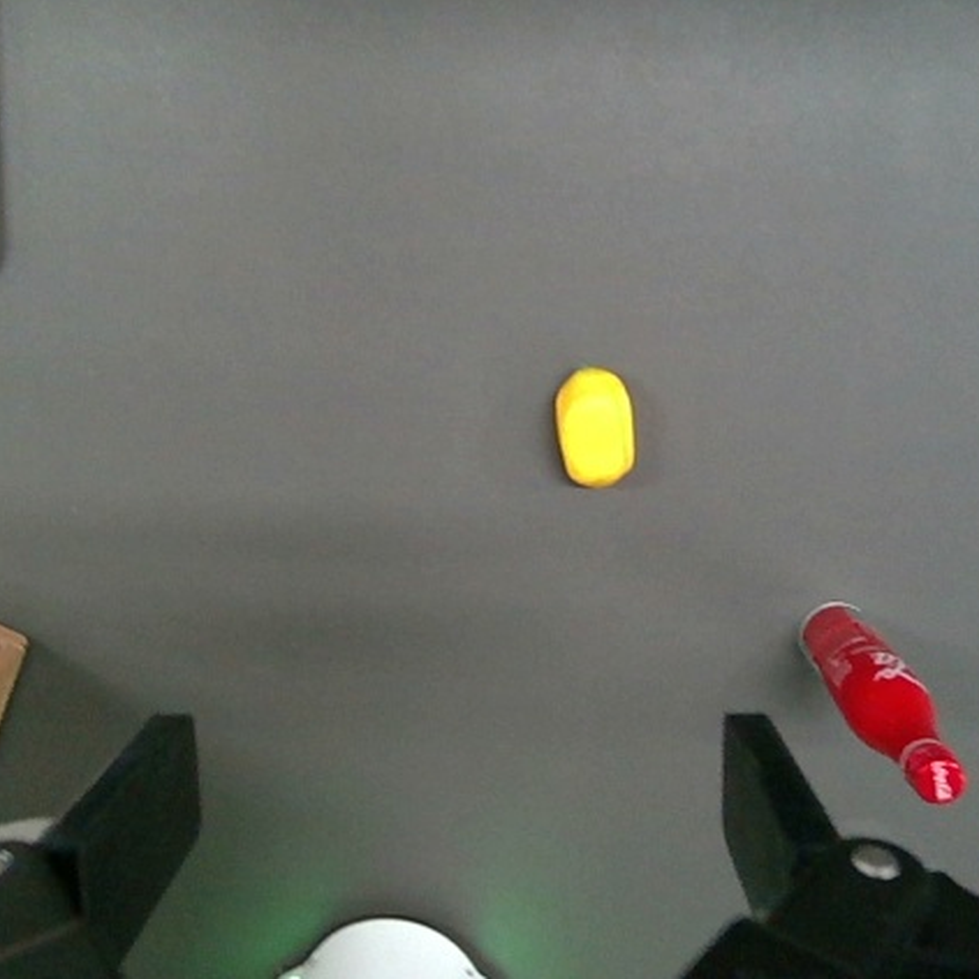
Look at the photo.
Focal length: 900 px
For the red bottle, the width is 5cm.
